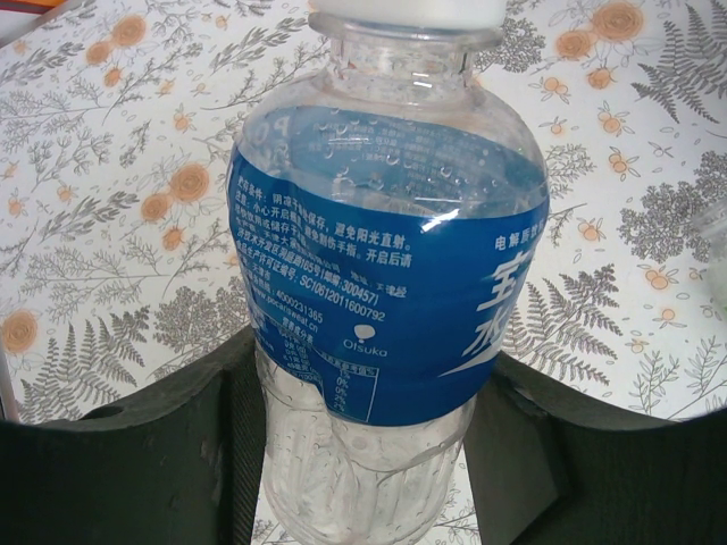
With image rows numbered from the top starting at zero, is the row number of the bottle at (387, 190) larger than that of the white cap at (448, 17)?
Yes.

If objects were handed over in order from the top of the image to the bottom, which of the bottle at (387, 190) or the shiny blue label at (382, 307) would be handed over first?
The bottle.

